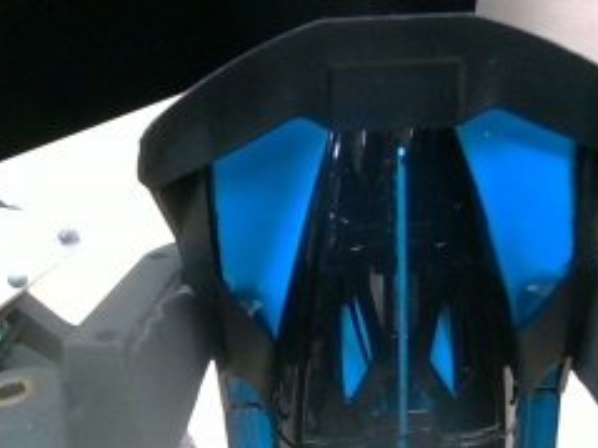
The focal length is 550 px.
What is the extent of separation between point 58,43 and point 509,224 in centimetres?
108.1

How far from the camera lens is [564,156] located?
70 mm

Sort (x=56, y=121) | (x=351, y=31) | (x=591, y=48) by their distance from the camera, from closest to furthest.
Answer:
1. (x=351, y=31)
2. (x=56, y=121)
3. (x=591, y=48)

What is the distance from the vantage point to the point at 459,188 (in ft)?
0.24

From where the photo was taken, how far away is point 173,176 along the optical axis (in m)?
0.07

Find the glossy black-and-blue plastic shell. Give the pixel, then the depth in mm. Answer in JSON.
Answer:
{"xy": [396, 316], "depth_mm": 79}

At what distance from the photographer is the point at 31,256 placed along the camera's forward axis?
0.14 metres

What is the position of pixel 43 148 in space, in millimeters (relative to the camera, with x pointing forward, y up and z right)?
(556, 74, -250)

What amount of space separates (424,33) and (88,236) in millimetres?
402

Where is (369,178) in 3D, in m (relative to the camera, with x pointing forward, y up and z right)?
(0.074, 0.006, 0.010)

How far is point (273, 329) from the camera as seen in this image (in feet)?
0.26

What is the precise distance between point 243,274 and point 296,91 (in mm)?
27

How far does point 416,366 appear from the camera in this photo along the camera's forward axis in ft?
0.26

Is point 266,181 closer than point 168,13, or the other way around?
point 266,181

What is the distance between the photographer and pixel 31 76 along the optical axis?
3.268 feet

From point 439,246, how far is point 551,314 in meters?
0.02

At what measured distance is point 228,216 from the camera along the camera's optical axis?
0.247 feet

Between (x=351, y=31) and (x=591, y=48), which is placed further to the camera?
(x=591, y=48)
